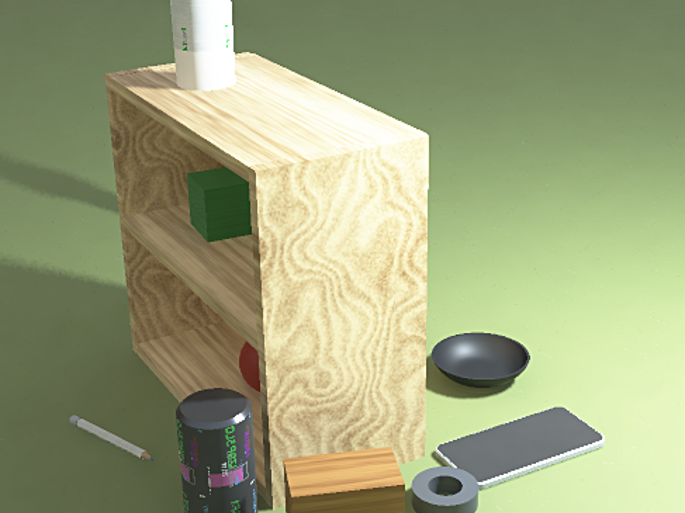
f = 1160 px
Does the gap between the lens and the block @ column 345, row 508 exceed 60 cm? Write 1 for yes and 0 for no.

1

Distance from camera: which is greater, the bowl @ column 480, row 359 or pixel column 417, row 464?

the bowl @ column 480, row 359

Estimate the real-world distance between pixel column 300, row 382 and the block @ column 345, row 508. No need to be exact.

12 cm

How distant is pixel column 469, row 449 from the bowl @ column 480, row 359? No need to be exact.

19 cm

